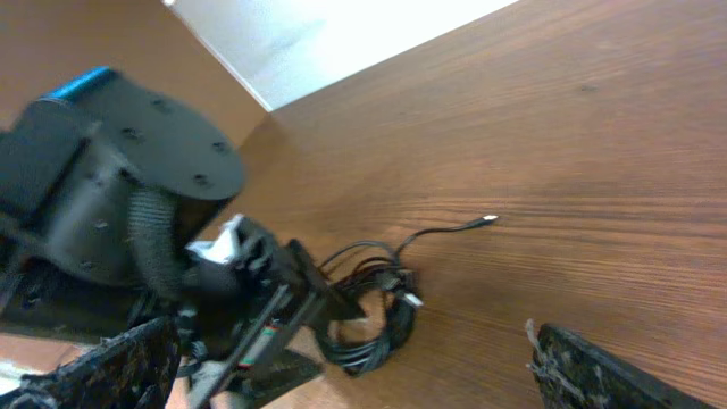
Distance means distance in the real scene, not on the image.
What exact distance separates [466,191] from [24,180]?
292mm

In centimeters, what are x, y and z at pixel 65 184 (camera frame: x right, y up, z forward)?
(-10.1, 0.7, 12.5)

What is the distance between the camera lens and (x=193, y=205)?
12.7 cm

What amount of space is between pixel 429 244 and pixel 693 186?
17.4cm

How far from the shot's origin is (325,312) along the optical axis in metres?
0.223

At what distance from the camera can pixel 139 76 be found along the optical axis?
881 mm

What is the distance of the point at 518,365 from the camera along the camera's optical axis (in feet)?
0.675

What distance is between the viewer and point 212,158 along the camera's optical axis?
0.143 meters

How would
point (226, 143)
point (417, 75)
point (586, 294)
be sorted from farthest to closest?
1. point (417, 75)
2. point (586, 294)
3. point (226, 143)

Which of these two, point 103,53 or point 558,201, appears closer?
point 558,201

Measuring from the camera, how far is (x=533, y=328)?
0.212m

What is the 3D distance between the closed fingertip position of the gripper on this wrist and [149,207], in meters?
0.083

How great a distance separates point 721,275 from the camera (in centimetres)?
17.5

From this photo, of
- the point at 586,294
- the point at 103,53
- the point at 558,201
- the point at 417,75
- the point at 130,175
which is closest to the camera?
the point at 130,175

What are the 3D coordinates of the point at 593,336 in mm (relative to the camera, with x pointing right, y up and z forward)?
(122, -70, 192)

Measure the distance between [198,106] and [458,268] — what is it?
35.89 inches

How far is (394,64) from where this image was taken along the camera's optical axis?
0.684 m

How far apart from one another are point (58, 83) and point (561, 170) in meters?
0.969

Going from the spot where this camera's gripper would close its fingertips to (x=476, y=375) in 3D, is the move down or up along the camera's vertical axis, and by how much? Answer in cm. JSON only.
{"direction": "down", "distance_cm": 6.7}

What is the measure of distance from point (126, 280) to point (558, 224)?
0.250 meters

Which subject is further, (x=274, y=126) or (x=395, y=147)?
(x=274, y=126)

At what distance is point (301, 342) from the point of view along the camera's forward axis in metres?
0.333

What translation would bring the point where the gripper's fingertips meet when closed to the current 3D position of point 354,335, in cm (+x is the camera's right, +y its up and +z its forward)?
(-0.4, -7.2, 20.3)

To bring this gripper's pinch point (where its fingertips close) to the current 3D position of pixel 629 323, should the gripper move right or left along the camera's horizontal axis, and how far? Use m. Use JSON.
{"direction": "right", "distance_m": 0.137}

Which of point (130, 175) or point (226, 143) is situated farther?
point (226, 143)

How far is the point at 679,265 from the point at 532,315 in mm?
78

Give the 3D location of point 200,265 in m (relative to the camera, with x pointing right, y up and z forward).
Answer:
(-0.083, -0.032, 0.192)
